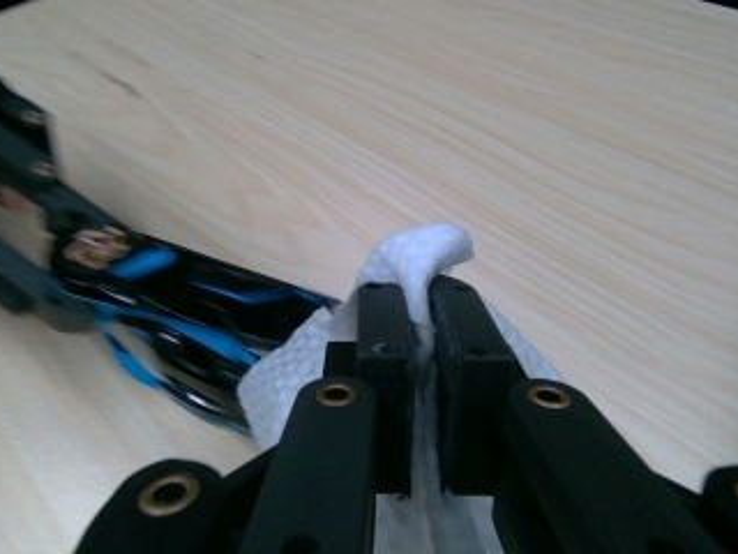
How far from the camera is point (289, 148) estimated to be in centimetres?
28.0

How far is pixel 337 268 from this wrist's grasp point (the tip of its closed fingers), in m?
0.115

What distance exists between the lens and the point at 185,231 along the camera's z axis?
24.3 cm

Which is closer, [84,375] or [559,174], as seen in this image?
[84,375]

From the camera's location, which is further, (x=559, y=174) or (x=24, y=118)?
(x=559, y=174)

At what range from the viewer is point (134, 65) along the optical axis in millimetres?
345

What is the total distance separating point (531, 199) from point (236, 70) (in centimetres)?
21.6

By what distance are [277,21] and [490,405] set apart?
379mm

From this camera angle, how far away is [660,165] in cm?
26.2

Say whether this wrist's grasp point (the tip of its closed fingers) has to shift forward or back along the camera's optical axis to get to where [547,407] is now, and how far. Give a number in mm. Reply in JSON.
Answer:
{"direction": "back", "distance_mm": 47}

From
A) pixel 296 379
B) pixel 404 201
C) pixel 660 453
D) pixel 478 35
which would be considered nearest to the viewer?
pixel 296 379

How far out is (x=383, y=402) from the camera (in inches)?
2.90

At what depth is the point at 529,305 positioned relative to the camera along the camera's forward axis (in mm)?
210

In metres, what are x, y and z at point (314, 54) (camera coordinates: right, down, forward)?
(-0.038, -0.153, 0.344)

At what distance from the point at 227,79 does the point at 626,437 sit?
11.95 inches

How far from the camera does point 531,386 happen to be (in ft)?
0.232

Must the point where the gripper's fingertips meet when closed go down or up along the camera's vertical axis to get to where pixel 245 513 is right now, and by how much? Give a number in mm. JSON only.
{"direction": "down", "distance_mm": 20}

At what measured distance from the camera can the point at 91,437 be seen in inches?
7.07

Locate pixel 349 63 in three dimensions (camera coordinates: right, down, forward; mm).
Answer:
(-13, -143, 335)

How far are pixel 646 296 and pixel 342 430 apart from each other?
7.55 inches

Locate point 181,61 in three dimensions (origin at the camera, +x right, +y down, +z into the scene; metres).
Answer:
(-0.132, -0.151, 0.347)

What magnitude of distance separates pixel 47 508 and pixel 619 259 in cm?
24.2

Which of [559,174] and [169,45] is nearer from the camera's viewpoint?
[559,174]

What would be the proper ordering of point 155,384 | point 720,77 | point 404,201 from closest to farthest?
point 155,384, point 404,201, point 720,77

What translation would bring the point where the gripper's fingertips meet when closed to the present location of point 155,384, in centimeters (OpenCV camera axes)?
(-8.9, 3.3, 7.9)

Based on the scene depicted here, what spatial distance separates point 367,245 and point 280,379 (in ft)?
0.464

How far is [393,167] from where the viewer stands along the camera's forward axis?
0.879ft
